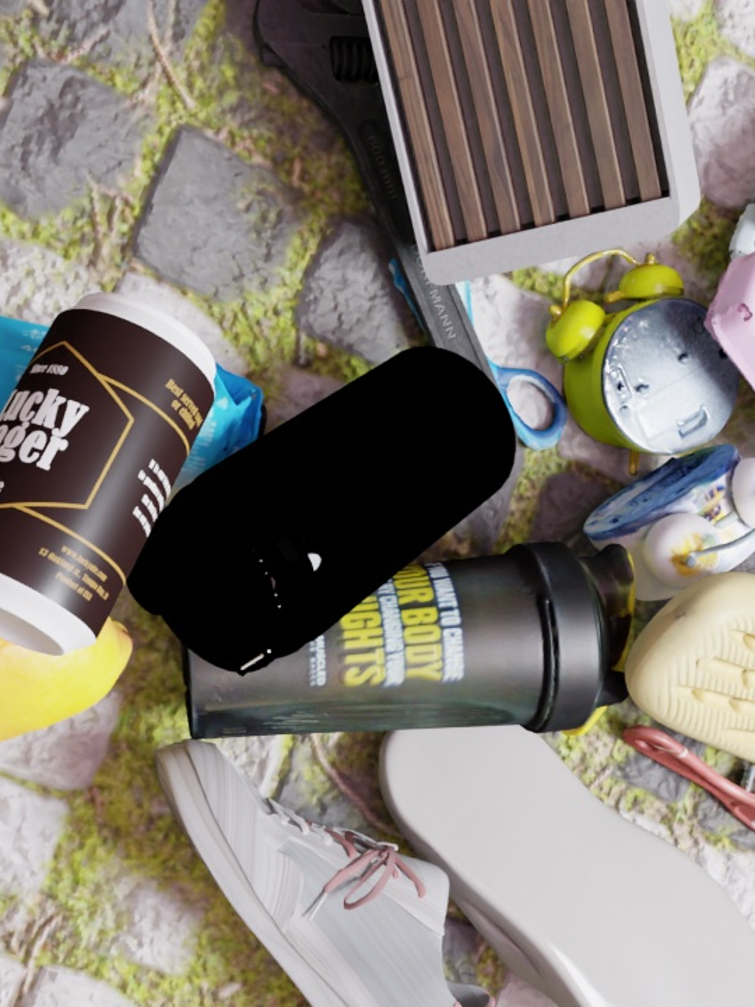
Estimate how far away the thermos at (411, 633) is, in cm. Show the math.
Edges: (182, 652), (625, 644)
True size parallel to the image plane ~ 21.8 cm
Apparent size = sqrt((625 - 182)**2 + (652 - 644)**2) = 443 px
Focal length ~ 1280 px
Distance = focal length * true size / apparent size = 1280 * 21.8 / 443 = 63.0 cm
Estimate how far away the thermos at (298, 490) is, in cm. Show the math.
Edges: (168, 628), (483, 372)
True size parallel to the image plane ~ 18.2 cm
Apparent size = sqrt((483 - 168)**2 + (628 - 372)**2) = 406 px
Distance = focal length * true size / apparent size = 1280 * 18.2 / 406 = 57.4 cm
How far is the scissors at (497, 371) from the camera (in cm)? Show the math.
Edges: (393, 259), (551, 448)
True size parallel to the image plane ~ 13.1 cm
Apparent size = sqrt((551 - 393)**2 + (448 - 259)**2) = 246 px
Distance = focal length * true size / apparent size = 1280 * 13.1 / 246 = 68.2 cm
